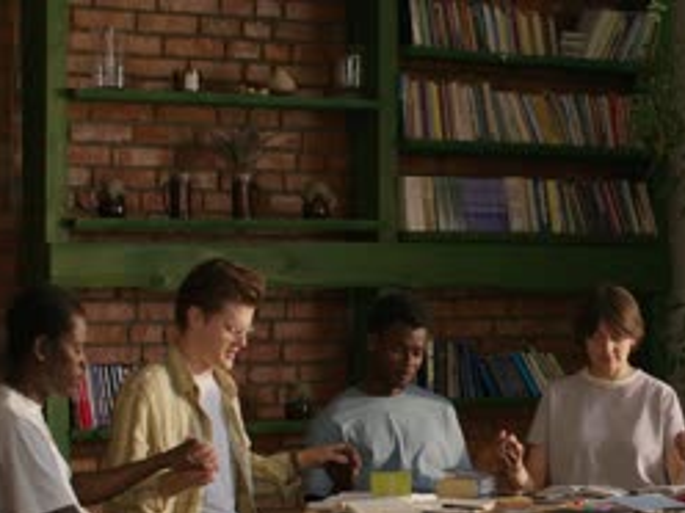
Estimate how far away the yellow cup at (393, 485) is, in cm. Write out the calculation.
Edges: (369, 482), (412, 482)
Physical size ≈ 11.4 cm
Size in the image = 412 - 369 = 43 px
Focal length ≈ 1960 px
Depth = focal length · physical size / size in the image = 1960 · 11.4 / 43 = 519.6 cm
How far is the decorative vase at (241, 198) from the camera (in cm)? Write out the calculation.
Edges: (243, 171), (243, 219)
Physical size ≈ 18.0 cm
Size in the image = 219 - 171 = 48 px
Depth = focal length · physical size / size in the image = 1960 · 18.0 / 48 = 735.0 cm
